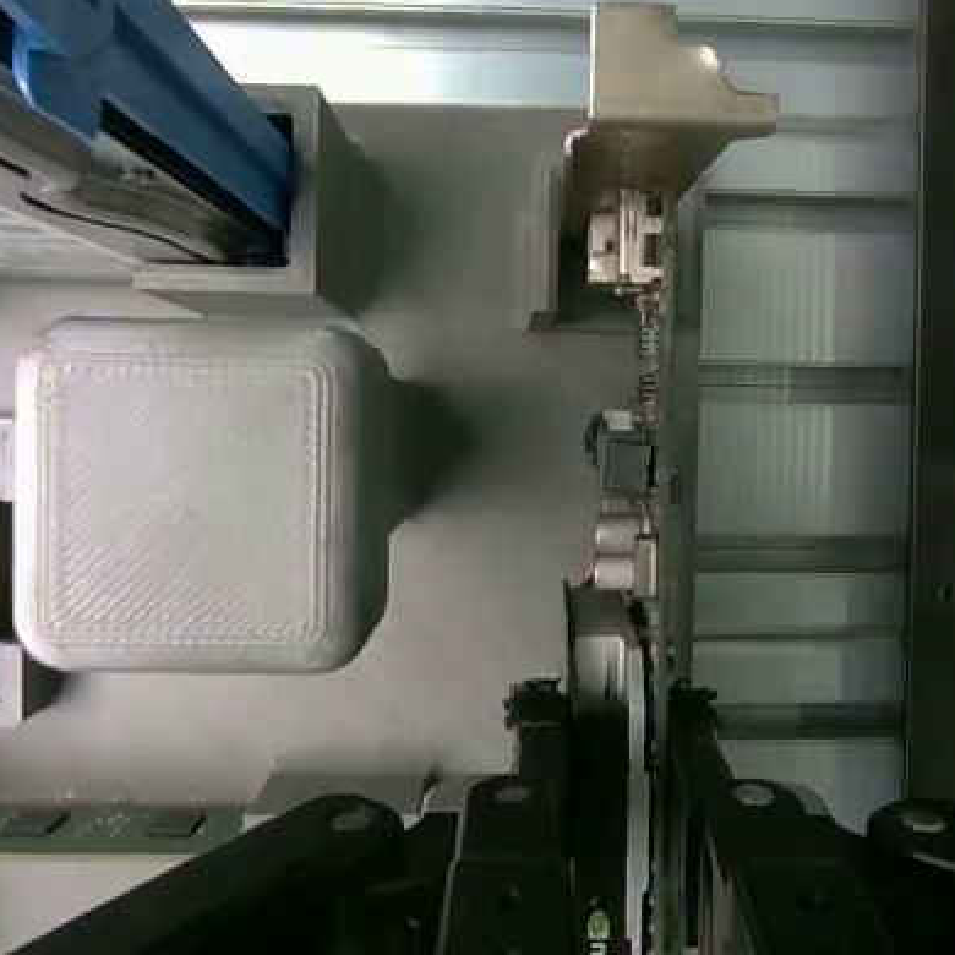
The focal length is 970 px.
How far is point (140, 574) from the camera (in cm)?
7.4
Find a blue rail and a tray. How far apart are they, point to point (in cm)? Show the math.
Blue rail: at (99, 11), depth ≈ 9.2 cm
Tray: at (197, 486), depth ≈ 7.4 cm
Gap across the image ≈ 4.8 cm
Depth gap = 9.2 − 7.4 = 1.8 cm
Distance = √(gap across the image² + depth gap²) = √(4.8² + 1.8²) = 5.1 cm
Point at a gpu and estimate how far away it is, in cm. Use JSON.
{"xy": [635, 476], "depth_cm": 14.9}
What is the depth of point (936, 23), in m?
0.20
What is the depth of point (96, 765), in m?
0.21
